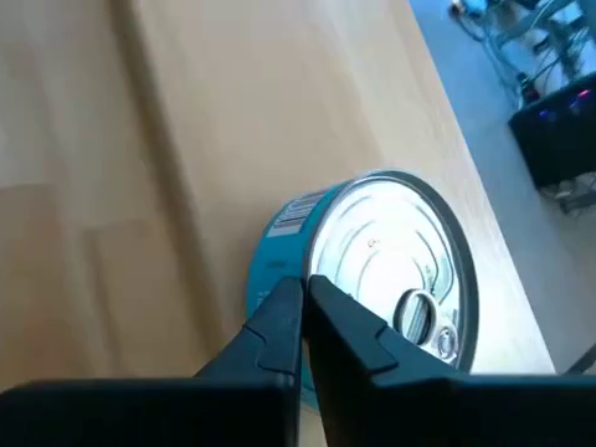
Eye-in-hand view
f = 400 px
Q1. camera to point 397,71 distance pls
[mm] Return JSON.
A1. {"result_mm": 243}

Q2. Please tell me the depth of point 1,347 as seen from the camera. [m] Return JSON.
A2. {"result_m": 0.132}

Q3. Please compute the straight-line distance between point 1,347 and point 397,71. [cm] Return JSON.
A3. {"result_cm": 23.7}

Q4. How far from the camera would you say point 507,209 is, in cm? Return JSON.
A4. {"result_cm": 215.2}

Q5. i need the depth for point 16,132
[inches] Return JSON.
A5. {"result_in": 6.0}

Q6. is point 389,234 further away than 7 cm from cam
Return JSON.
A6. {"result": true}

